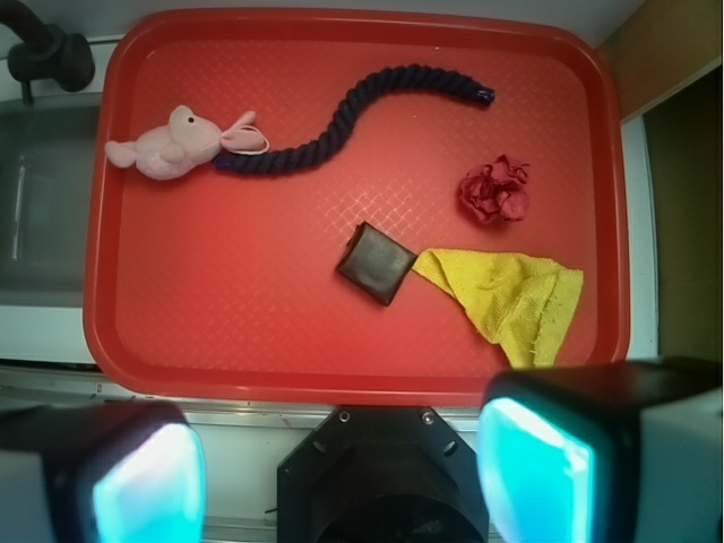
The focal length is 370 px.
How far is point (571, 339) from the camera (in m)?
0.266
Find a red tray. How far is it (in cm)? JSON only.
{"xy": [225, 328], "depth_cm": 26.7}
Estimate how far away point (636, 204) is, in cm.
27.8
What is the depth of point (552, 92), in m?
0.281
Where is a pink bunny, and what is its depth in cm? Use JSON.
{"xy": [180, 140], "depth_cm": 25.0}
